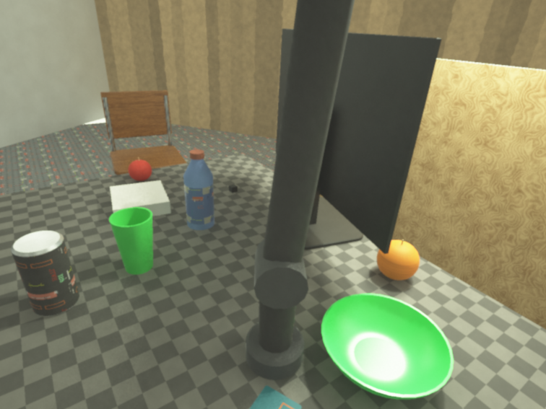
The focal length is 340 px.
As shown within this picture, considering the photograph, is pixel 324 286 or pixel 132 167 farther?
pixel 132 167

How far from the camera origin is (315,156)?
1.094 feet

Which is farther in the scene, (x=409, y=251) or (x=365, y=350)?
(x=409, y=251)

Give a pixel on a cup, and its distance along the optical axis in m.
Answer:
(134,238), 0.594 m

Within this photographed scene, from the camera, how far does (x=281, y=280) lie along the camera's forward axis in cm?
38.6

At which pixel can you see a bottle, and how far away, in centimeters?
(198,192), 74.1 centimeters

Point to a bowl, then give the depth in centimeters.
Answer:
[386, 346], 51.2 centimeters

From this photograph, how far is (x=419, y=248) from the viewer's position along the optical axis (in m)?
1.026

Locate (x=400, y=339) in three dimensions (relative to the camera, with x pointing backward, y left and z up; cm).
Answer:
(-52.1, -19.5, -20.6)

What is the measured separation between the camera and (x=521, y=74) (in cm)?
72.1

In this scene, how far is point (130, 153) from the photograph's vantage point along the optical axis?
2350 millimetres

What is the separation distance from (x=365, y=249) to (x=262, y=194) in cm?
34.6

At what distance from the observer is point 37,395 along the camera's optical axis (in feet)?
1.397

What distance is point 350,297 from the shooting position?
0.544 metres

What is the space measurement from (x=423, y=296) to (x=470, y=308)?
3.06 inches

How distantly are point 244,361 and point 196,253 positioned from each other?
0.912ft

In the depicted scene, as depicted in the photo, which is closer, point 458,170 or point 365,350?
point 365,350

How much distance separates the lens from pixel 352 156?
640 mm

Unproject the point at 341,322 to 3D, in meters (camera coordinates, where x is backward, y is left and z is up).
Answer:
(-0.530, -0.107, -0.184)

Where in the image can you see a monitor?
[367, 135]

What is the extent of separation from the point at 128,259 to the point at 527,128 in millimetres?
857
